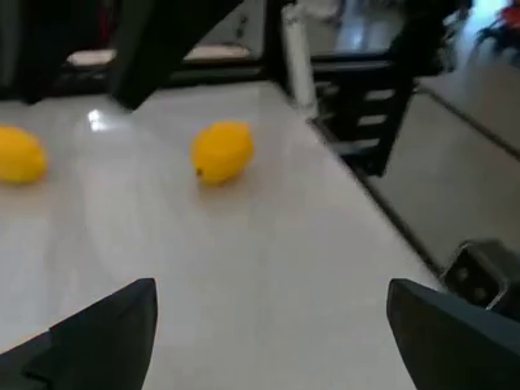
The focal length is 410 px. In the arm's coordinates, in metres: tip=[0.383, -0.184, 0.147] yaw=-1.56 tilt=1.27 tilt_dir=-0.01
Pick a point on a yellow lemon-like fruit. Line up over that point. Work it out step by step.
Yellow lemon-like fruit: at (6, 151)
Spot straight below the gripper: below the picture
Gap right in the picture ≈ -0.210 m
Gap up in the picture ≈ 0.257 m
Picture right, in the arm's axes = (cos(yaw), sin(yaw)) = (cos(-1.56), sin(-1.56)) = (0.011, -1.000)
Picture up, in the arm's axes = (-sin(yaw), cos(yaw)) = (1.000, 0.011)
Move = gap right · picture right + gap up · picture up = -0.210 · (0.011, -1.000) + 0.257 · (1.000, 0.011) = (0.255, 0.213) m
Target = tip + move = (0.383, -0.184) + (0.255, 0.213) = (0.638, 0.029) m
Length of the move = √(0.255² + 0.213²) = 0.332 m
Lined up before the move (within 0.02 m)? 0.332 ≥ 0.02, so no
